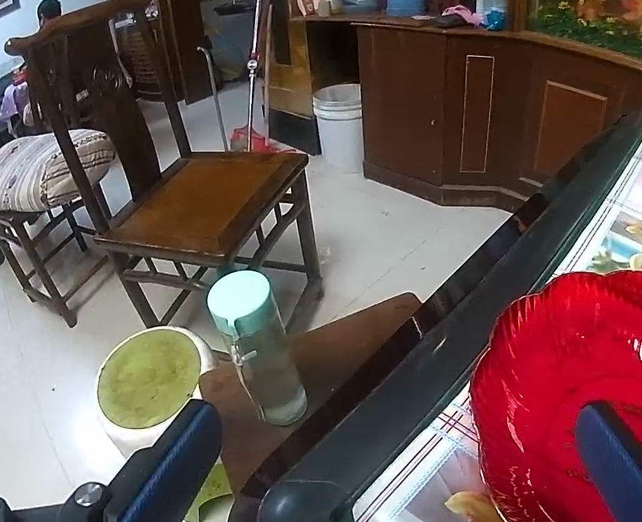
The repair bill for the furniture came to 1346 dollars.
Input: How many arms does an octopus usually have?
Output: Eight arms
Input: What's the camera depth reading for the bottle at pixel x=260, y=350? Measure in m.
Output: 0.409 m.
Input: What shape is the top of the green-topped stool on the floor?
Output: Round
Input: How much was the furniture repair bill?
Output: The furniture repair bill was 1346 dollars.
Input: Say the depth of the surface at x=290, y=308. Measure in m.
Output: 1.281 m.
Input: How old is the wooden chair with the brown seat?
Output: Can't tell from the photo
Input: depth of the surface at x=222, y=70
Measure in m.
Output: 3.542 m.
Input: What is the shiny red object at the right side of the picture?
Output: It is a red dish with a scalloped rim.
